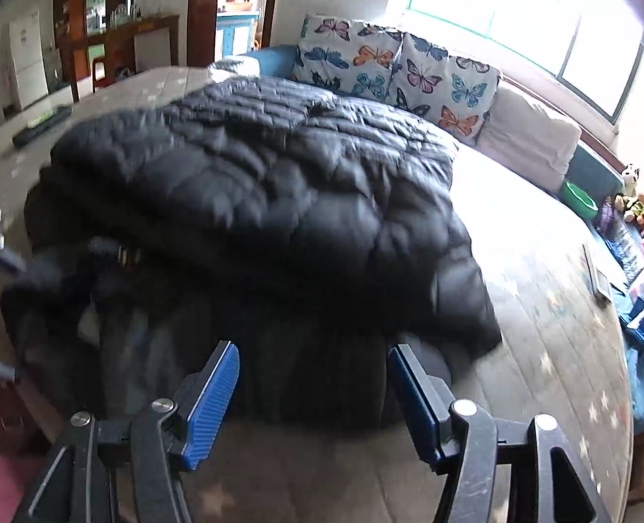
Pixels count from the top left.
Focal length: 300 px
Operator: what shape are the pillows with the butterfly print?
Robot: roughly square
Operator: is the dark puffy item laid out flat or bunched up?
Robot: bunched up in a heap
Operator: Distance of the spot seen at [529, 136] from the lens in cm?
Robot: 113.3
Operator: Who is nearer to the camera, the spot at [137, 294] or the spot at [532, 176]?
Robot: spot at [137, 294]
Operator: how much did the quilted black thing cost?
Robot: Can't tell its price from a photo.
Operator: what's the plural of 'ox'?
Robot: oxen
